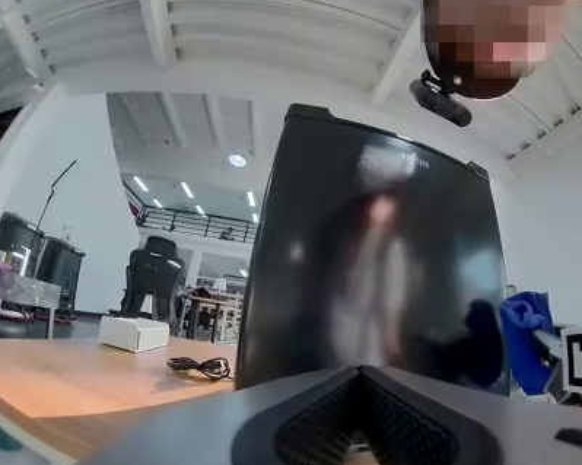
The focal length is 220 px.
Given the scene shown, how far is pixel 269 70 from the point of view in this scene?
1.848 meters

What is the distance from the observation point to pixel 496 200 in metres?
2.052

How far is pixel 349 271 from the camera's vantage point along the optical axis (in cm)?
24.8

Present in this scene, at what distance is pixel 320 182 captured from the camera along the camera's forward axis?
0.955ft

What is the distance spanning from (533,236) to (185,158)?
715.9 centimetres

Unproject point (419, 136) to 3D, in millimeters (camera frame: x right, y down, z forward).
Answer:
(1184, -986, 1820)

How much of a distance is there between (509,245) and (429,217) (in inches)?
108.11

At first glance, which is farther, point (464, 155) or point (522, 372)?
point (464, 155)

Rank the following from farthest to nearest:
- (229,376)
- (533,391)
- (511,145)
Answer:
(511,145)
(229,376)
(533,391)

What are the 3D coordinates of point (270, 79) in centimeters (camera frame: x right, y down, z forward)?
(-24.4, -135.8, 183.6)

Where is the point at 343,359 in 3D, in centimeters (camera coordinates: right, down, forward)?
(5.2, 14.0, 21.2)

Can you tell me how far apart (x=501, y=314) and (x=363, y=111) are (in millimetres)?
2059

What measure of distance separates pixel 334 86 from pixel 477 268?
6.943ft

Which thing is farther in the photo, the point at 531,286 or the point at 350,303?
the point at 531,286

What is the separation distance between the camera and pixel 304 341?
0.722ft

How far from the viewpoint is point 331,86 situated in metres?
1.839

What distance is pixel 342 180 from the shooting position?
294 millimetres

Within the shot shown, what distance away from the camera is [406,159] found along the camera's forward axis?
0.317 metres

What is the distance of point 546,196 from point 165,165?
297.17 inches

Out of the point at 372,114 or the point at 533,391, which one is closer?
the point at 533,391

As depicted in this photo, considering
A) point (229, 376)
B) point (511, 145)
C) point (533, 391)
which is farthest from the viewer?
point (511, 145)

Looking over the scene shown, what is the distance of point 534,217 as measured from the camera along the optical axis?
1454 millimetres

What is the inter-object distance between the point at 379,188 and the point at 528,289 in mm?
2627
